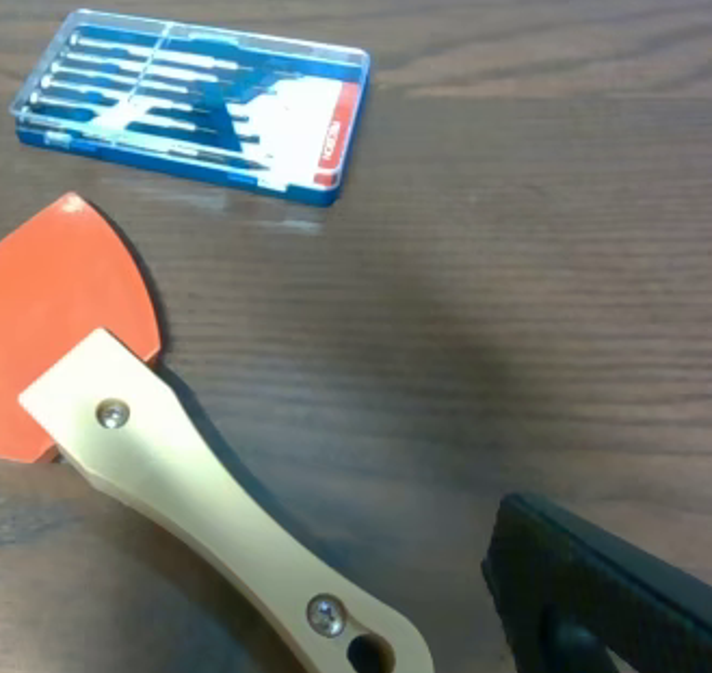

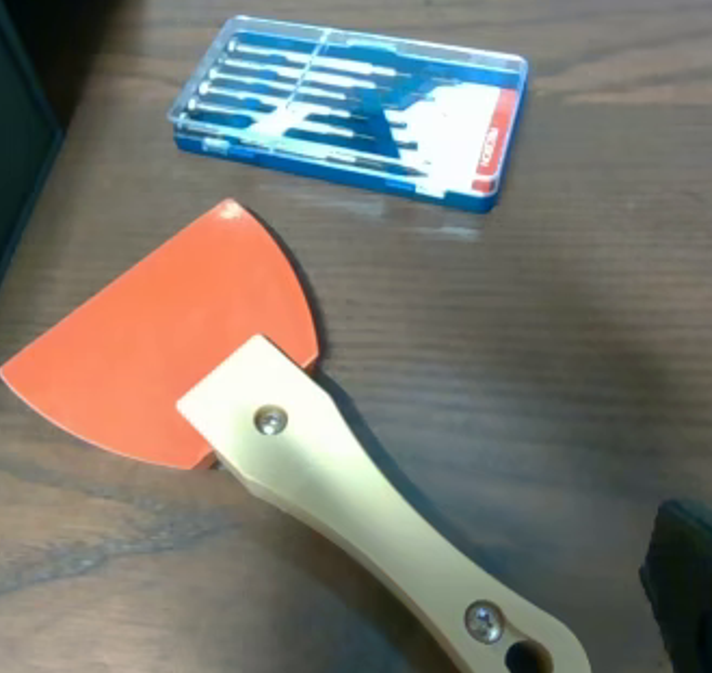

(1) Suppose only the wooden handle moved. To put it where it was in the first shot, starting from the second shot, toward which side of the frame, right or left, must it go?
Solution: Left
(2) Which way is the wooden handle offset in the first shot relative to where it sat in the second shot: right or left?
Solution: Left
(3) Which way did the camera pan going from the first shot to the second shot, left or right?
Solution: Left
